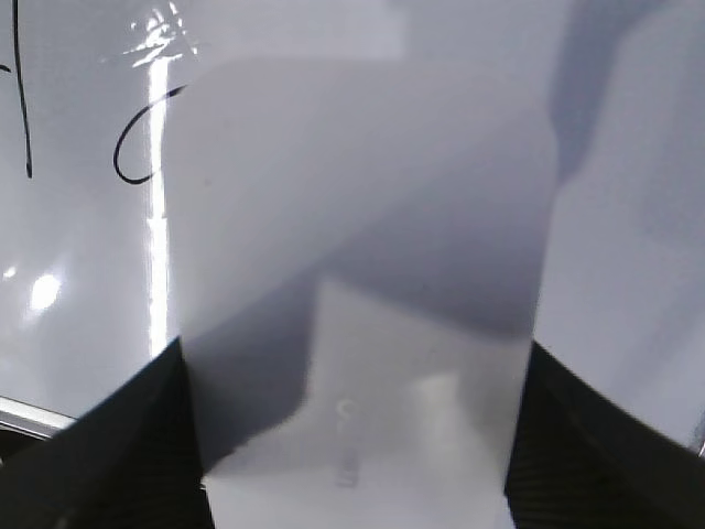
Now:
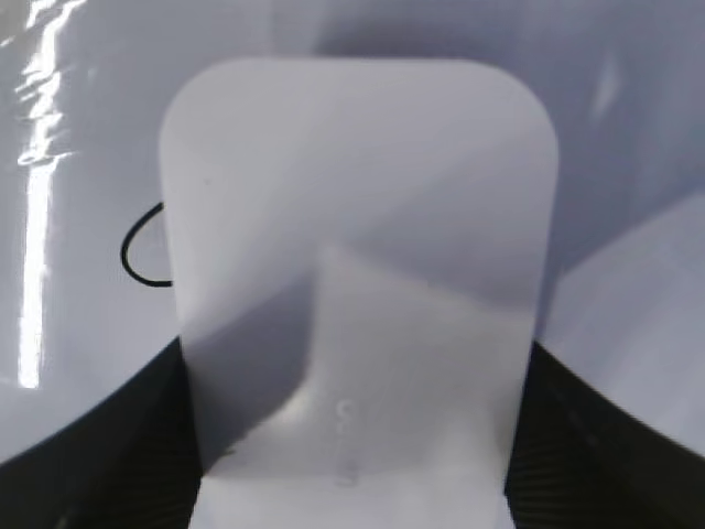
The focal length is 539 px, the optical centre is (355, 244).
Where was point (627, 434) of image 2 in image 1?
on the gripper
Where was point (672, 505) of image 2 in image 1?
on the gripper
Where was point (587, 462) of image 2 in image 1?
on the gripper
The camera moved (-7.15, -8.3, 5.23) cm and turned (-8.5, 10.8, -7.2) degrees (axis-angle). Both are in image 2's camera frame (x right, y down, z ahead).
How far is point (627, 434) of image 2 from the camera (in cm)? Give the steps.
Same point in image 1: it moves with the camera, so can't triangulate
Depth ≈ 7.7 cm
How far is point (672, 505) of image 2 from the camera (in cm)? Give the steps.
Same point in image 1: it moves with the camera, so can't triangulate
Depth ≈ 6.2 cm
